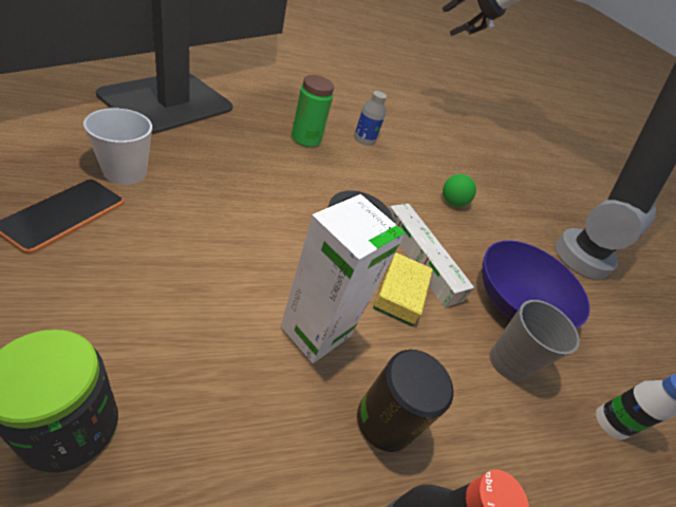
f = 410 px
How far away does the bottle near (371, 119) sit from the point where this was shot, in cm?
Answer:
approximately 87.5 cm
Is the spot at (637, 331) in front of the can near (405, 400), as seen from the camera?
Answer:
nope
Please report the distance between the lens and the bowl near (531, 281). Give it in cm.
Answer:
approximately 72.4 cm
